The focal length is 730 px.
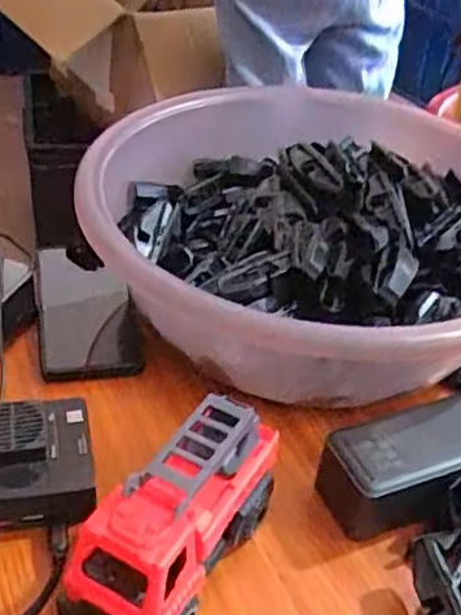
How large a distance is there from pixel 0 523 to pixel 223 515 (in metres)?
0.14

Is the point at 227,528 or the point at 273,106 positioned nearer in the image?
the point at 227,528

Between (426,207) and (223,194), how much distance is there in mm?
179

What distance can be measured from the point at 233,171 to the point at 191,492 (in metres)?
0.38

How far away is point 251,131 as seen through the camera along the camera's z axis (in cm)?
69.0

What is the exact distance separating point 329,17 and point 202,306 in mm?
985

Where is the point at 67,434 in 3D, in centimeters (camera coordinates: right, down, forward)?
(-10.3, 8.1, 45.8)

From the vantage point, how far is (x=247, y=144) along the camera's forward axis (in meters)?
0.69

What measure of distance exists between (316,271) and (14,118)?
217.7 centimetres

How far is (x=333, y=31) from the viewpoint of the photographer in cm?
131.7

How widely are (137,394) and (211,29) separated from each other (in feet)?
3.77

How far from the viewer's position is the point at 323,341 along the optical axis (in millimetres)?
422

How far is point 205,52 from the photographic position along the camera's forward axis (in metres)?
1.58

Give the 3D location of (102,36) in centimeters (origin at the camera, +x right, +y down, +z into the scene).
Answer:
(-25.9, -54.9, 149.2)

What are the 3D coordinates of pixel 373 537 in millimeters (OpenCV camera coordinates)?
(90, 144, 454)

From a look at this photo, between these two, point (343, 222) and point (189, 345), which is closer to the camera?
point (189, 345)

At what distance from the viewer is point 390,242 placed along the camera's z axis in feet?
1.74

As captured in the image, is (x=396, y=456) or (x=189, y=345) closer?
(x=396, y=456)

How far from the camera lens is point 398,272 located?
0.50 m

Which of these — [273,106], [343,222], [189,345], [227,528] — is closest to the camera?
[227,528]

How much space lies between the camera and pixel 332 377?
0.48 m

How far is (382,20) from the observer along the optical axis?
133.3cm

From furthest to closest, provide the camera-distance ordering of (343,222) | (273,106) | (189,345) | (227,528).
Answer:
(273,106) → (343,222) → (189,345) → (227,528)
